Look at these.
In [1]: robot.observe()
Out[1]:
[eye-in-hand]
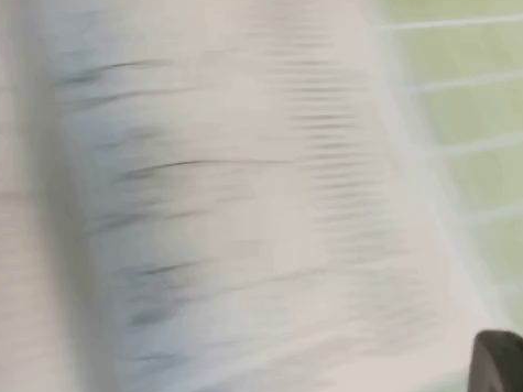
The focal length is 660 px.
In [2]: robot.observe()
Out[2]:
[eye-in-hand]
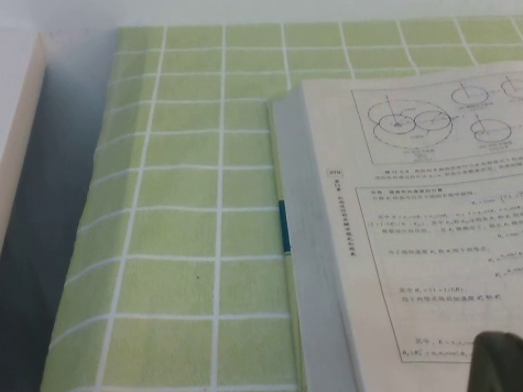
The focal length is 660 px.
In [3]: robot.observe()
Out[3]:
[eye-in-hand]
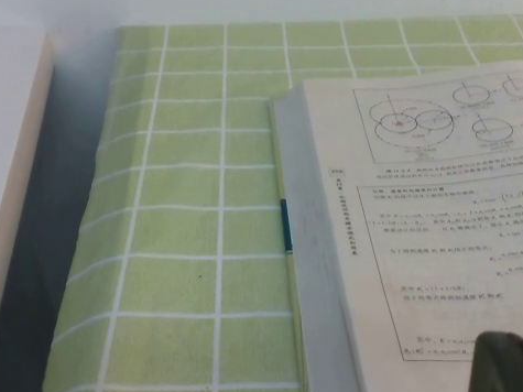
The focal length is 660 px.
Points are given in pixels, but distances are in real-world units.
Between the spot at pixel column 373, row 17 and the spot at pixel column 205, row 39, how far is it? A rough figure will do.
Approximately 148 mm.

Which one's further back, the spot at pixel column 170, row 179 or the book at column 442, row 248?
The spot at pixel column 170, row 179.

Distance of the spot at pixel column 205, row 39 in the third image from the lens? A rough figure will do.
Approximately 543 mm.

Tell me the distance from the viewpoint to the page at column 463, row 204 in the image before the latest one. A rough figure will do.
Approximately 344 mm.

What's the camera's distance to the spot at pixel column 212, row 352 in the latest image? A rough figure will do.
Approximately 295 mm.

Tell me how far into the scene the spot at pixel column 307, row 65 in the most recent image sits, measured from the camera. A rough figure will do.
Approximately 510 mm.

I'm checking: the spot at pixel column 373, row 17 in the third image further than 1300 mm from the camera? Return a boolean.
False

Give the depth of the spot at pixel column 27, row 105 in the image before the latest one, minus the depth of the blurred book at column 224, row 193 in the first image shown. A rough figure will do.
233 mm.

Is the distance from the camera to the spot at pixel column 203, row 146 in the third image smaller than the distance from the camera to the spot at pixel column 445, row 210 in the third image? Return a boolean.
False

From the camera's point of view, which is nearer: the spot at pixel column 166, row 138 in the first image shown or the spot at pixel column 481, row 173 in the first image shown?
The spot at pixel column 166, row 138 in the first image shown.

